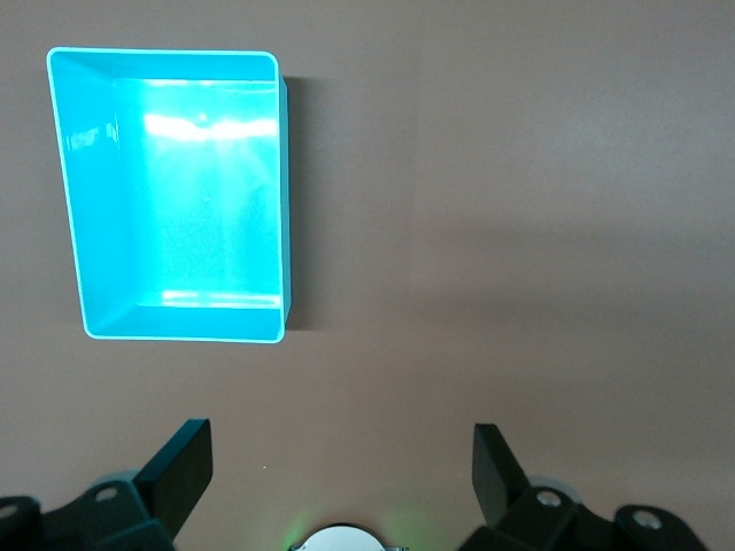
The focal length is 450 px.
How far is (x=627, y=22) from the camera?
1.760ft

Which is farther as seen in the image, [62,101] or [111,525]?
[62,101]

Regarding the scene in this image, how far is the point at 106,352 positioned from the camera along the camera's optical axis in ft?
2.097

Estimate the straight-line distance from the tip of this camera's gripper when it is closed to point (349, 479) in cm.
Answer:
58.2

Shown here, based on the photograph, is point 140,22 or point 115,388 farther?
point 115,388

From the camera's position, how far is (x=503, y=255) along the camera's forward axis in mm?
606

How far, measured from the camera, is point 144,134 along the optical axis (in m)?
0.568

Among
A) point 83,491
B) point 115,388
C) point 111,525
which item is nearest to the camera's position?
point 111,525

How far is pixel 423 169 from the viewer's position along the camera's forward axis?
1.897 ft

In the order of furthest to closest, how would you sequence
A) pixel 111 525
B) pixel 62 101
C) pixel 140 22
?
pixel 140 22, pixel 62 101, pixel 111 525

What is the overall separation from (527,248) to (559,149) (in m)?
0.133

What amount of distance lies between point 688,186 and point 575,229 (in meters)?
0.155

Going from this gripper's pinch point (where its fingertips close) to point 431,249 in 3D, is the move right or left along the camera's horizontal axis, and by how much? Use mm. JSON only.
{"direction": "right", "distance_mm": 92}

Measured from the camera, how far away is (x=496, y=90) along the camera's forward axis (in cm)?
55.5

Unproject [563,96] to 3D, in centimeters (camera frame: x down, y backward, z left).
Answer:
(-23.1, -55.7, -24.2)

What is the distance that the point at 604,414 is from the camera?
66.4 centimetres

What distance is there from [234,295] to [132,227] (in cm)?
16.2

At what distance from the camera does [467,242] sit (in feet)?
1.972

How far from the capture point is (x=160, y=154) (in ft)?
1.882

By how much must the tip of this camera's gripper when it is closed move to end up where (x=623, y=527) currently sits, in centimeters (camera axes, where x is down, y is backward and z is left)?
(-0.9, 6.9, -6.5)

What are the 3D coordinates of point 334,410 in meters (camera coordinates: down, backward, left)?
(0.193, -0.662, 0.054)

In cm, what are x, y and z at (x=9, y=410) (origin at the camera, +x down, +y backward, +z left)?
(19.5, -66.1, 54.1)

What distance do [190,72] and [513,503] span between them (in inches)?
22.40

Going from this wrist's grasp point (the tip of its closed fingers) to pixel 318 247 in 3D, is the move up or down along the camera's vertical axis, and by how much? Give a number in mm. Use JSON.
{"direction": "up", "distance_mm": 107}

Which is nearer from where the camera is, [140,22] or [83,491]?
[140,22]

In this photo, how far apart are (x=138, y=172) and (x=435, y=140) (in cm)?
39.0

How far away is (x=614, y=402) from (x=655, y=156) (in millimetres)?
354
